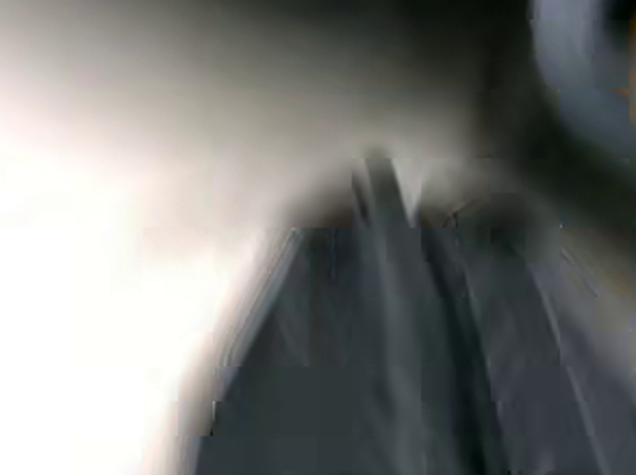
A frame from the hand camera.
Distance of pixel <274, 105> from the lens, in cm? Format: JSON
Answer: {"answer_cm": 9.5}
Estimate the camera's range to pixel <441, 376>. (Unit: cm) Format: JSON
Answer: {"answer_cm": 6.3}
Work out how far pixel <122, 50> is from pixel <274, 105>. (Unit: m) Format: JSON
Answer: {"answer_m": 0.018}
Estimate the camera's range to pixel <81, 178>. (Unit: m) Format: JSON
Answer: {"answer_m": 0.092}
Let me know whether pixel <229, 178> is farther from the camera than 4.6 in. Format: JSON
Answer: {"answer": false}
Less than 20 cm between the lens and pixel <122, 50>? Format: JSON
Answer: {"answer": true}
